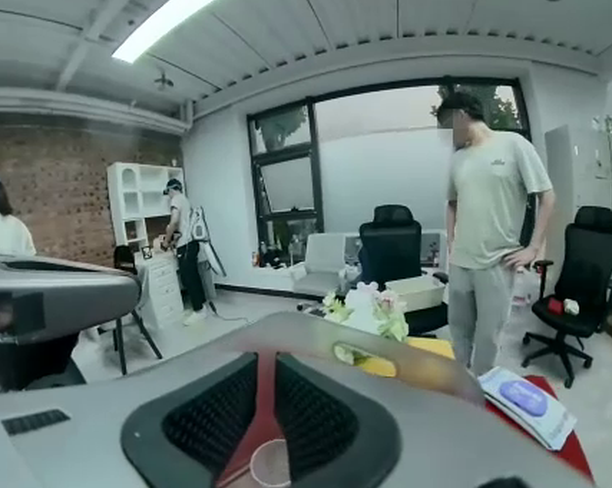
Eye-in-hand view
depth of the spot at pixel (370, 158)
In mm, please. About 2464 mm.
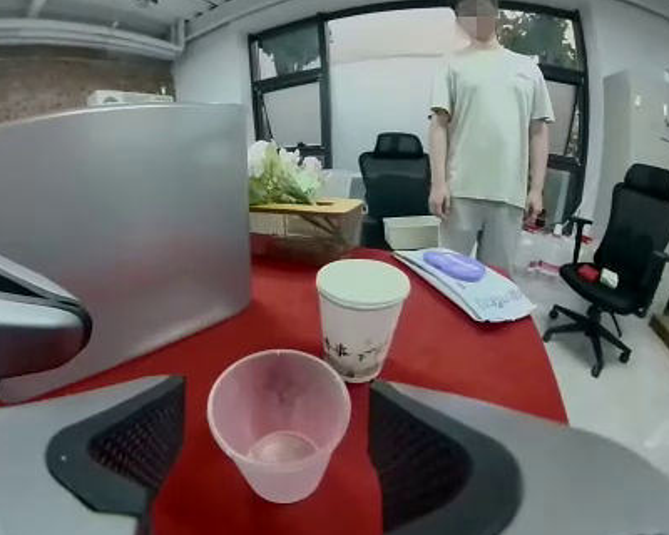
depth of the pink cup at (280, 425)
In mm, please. About 114 mm.
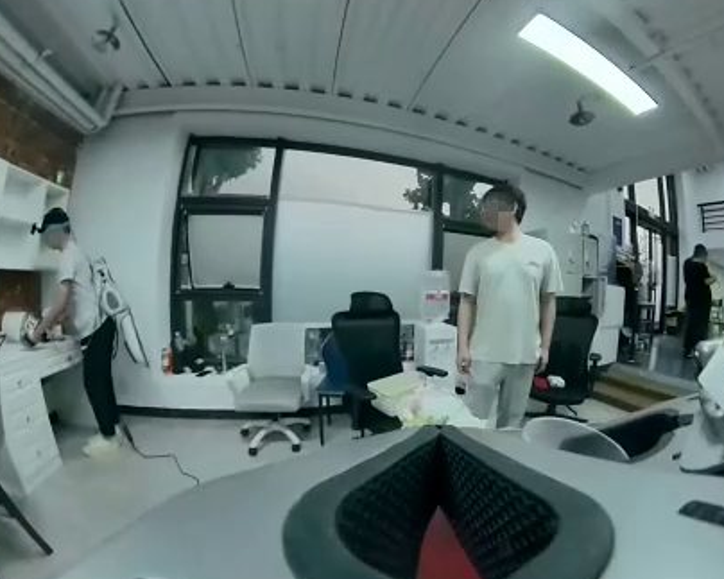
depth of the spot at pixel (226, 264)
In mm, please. About 2582 mm.
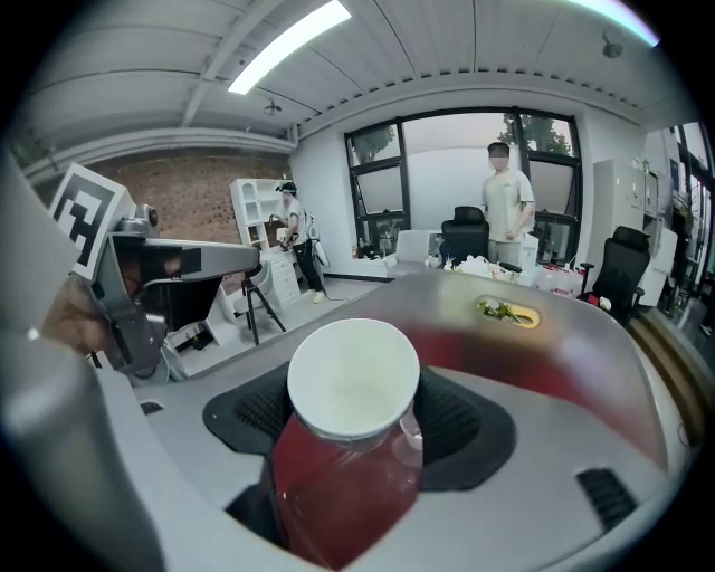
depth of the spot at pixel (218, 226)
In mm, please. About 1870 mm.
